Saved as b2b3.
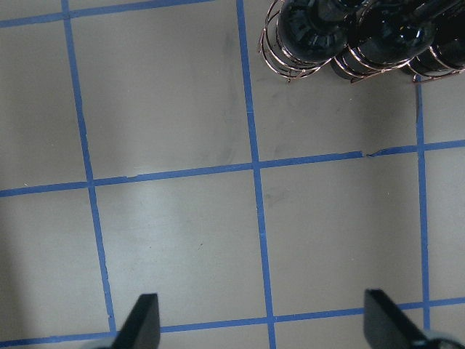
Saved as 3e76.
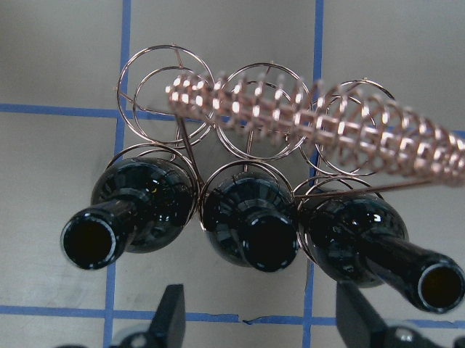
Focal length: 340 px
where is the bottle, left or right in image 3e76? Left
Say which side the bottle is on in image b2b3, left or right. Right
